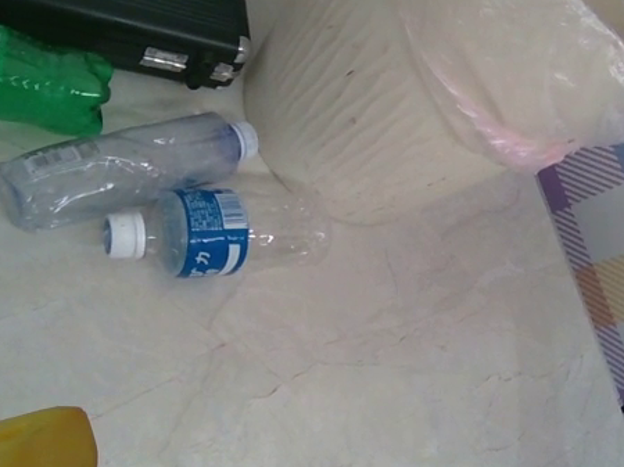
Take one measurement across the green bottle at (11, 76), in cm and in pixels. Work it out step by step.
Real size ≈ 5.5 cm
Edges: (2, 119), (21, 35)
Size in pixels = √((21 − 2)² + (119 − 35)²) = 86 px
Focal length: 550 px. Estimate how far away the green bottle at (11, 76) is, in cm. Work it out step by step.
Distance = focal length × real size / size in pixels = 550 × 5.5 / 86 = 35.2 cm
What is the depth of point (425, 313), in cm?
53.7
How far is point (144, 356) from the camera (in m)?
0.38
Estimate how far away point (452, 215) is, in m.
0.61
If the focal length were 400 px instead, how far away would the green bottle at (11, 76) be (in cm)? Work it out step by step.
Distance = focal length × real size / size in pixels = 400 × 5.5 / 86 = 25.6 cm
